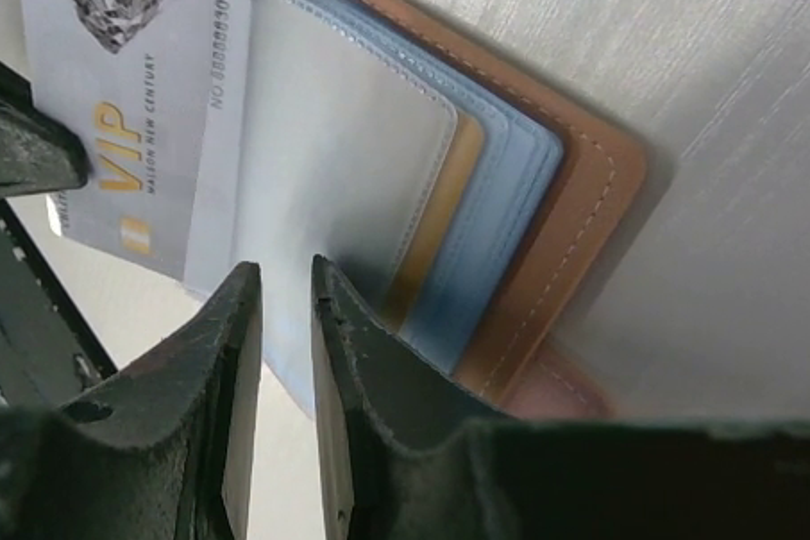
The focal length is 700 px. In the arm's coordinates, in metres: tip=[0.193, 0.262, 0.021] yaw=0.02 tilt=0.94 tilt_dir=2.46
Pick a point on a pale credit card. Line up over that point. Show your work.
Pale credit card: at (136, 42)
Spot straight below the gripper: (332, 257)
Offset right in the image ≈ -0.034 m
Offset up in the image ≈ 0.047 m
Image right, in the arm's axes = (cos(yaw), sin(yaw)) = (cos(0.02), sin(0.02)) = (1.000, 0.020)
Image up, in the arm's axes = (-sin(yaw), cos(yaw)) = (-0.020, 1.000)
Move = offset right × image right + offset up × image up = -0.034 × (1.000, 0.020) + 0.047 × (-0.020, 1.000) = (-0.035, 0.046) m
New position = tip + move = (0.193, 0.262) + (-0.035, 0.046) = (0.158, 0.308) m
Distance to move = √((-0.035)² + 0.046²) = 0.058 m
Already lined up (within 0.02 m)? 0.058 ≥ 0.02, so no
